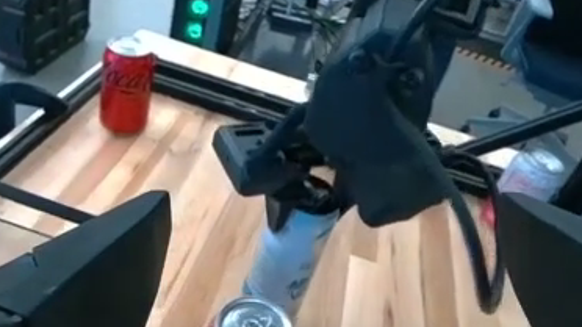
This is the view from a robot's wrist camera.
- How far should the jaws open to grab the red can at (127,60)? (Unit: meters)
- Somewhere near 0.061m.
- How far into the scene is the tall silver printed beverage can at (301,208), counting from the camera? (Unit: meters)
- Somewhere near 0.380m.
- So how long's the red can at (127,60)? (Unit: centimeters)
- I'd say 12.6cm.
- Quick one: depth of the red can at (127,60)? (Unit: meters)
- It's about 0.626m away.
